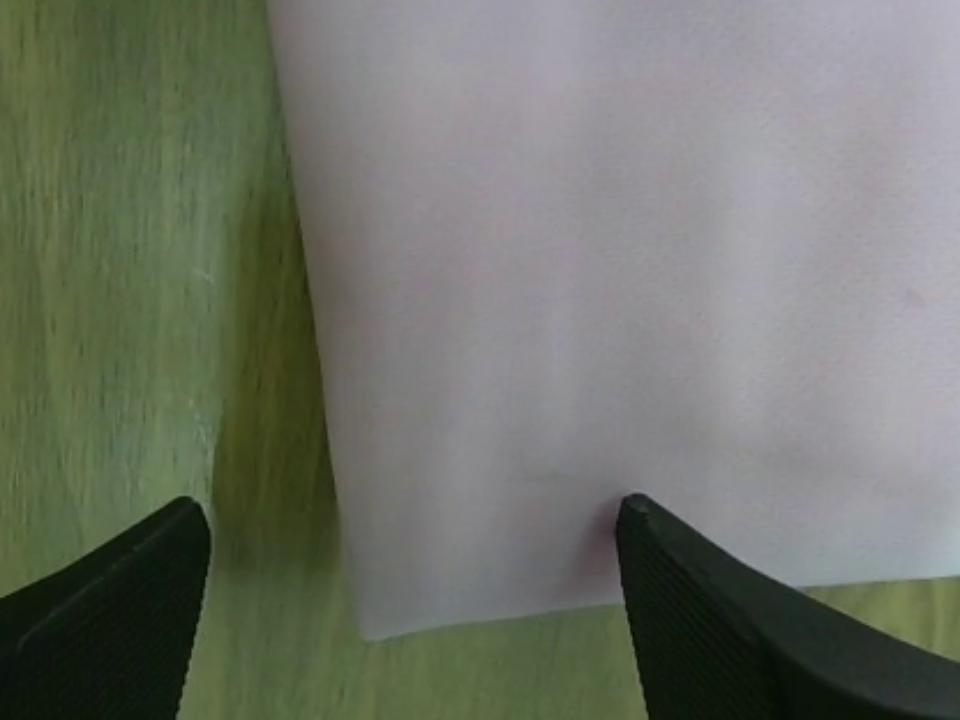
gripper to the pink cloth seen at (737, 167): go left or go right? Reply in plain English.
For alignment with the pink cloth seen at (737, 167), the direction of travel is right.
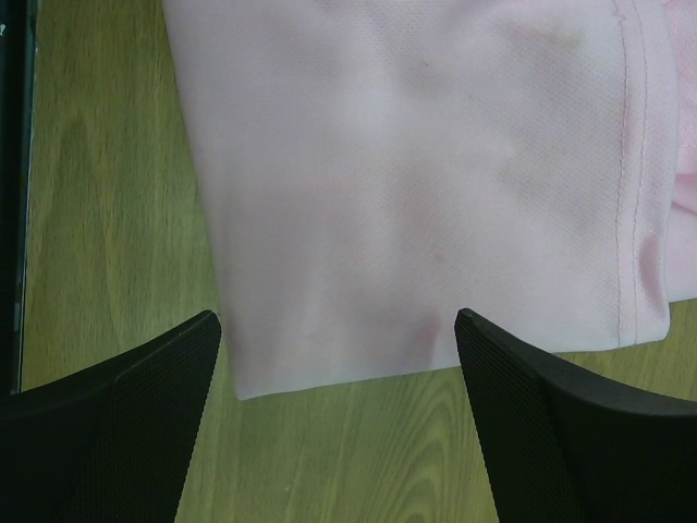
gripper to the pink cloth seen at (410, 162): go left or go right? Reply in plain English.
For alignment with the pink cloth seen at (410, 162), the direction of travel is right.
